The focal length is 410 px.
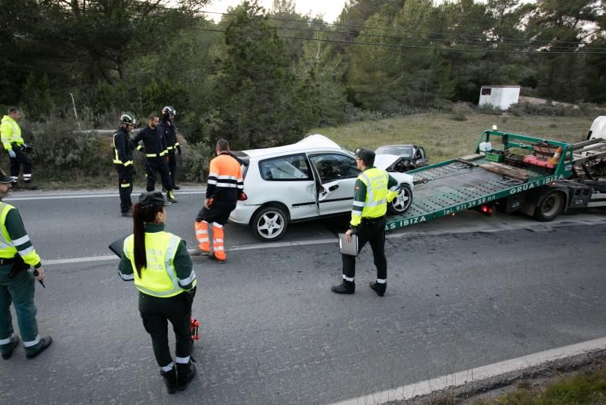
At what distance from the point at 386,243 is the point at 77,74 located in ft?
53.4

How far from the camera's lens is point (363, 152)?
5.13 metres

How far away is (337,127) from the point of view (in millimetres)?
36685

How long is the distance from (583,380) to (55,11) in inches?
707

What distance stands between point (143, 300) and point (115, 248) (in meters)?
0.50

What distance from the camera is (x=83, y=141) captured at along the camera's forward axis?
10.6m

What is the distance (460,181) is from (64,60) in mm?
16165

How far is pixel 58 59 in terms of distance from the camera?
16.4 m

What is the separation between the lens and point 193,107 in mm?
15030

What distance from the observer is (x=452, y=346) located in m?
4.56

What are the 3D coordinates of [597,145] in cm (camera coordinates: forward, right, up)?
(1088, 733, 142)

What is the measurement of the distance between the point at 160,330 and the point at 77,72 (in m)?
17.7

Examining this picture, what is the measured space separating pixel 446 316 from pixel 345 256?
4.60ft

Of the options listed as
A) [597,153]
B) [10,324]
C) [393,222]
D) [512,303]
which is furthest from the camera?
[597,153]

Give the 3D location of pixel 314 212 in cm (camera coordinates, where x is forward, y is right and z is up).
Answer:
(737, 18, -18)

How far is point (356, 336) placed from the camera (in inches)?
181

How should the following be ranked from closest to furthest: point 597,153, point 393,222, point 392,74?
1. point 393,222
2. point 597,153
3. point 392,74

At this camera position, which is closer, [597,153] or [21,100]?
[597,153]

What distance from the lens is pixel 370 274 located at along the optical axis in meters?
6.14

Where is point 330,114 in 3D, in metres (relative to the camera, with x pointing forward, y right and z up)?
(37.49, 2.38, 7.90)

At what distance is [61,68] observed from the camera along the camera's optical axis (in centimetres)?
1684

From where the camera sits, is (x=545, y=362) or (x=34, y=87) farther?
(x=34, y=87)

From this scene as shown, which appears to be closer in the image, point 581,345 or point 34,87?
point 581,345
